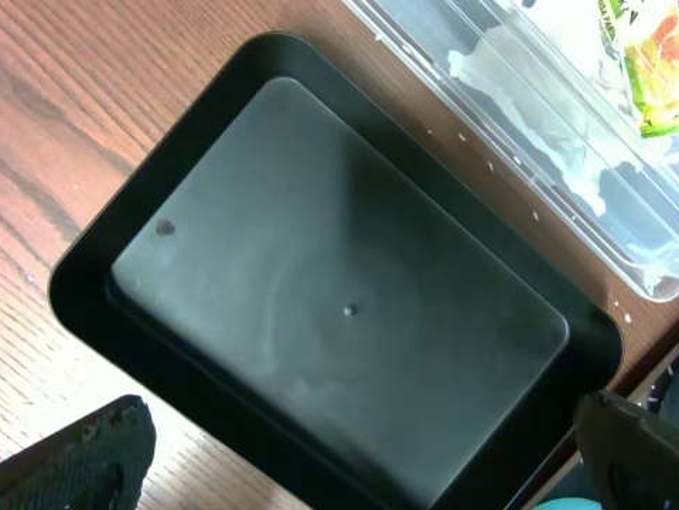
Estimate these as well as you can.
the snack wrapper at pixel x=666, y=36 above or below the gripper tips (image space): Above.
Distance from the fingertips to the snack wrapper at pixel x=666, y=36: 26 cm.
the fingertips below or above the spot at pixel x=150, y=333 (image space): Below.
